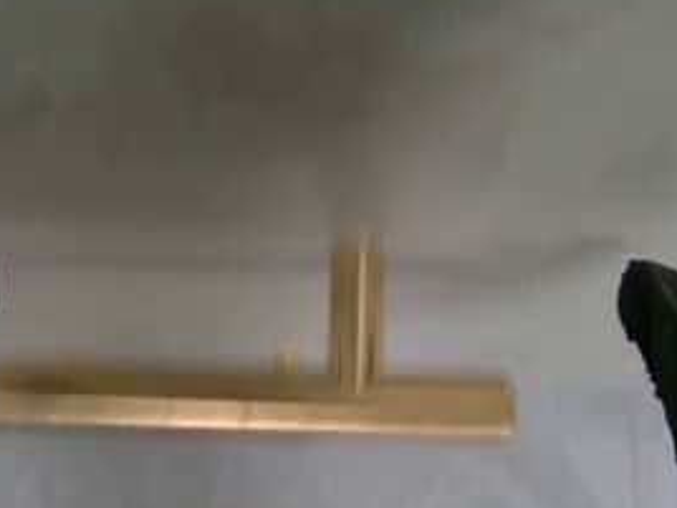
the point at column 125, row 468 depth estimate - 54 cm.
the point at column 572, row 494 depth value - 56 cm.
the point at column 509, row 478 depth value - 56 cm.
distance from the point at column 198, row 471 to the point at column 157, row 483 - 3 cm.
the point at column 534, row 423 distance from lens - 57 cm.
